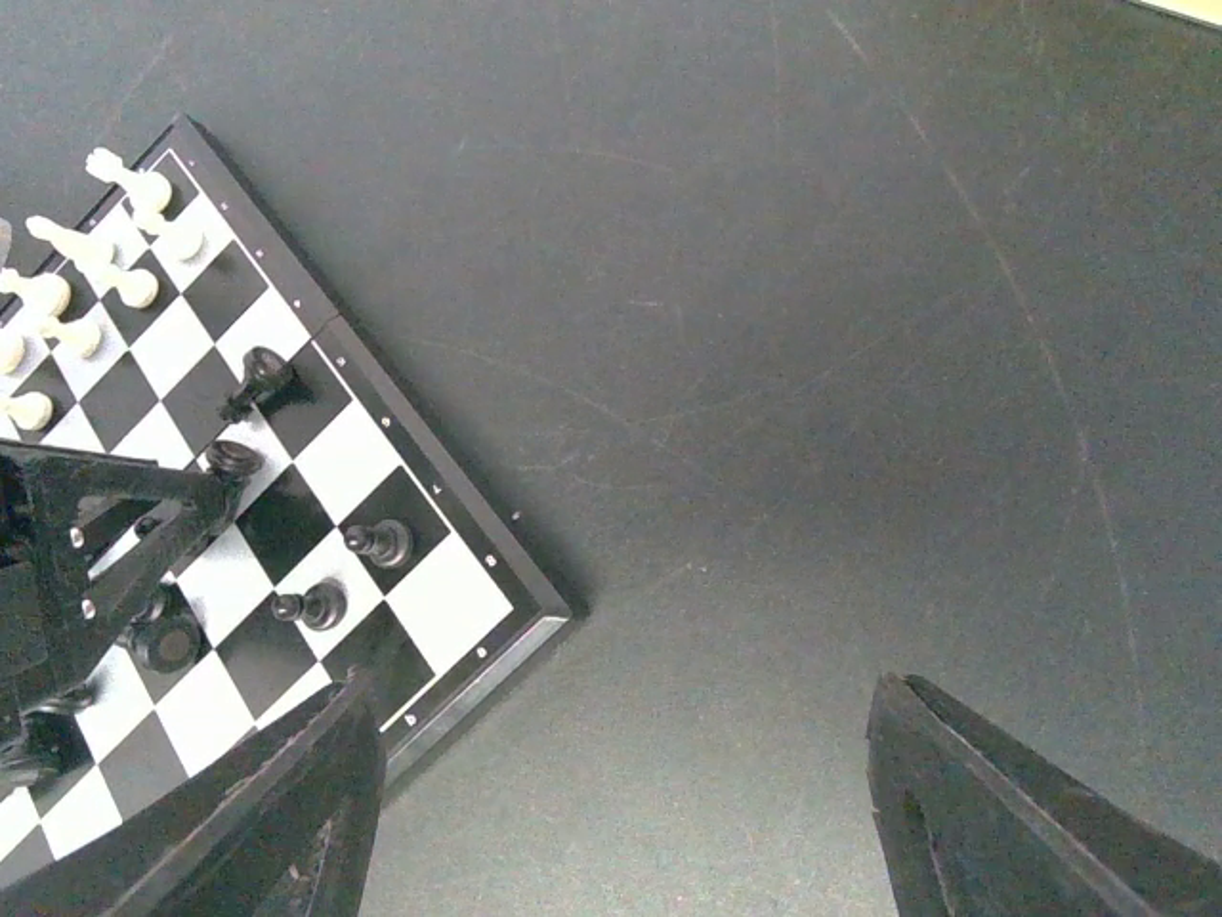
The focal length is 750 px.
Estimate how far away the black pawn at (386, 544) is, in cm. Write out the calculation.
Real span ≈ 1.9 cm
Endpoints: (352, 550), (410, 540)
Apparent span = sqrt((410 - 352)^2 + (550 - 540)^2) = 59 px
Distance = focal length * real span / apparent span = 750 * 1.9 / 59 = 24.2 cm
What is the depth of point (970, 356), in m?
0.216
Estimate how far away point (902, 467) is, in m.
0.216
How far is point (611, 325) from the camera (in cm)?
25.4
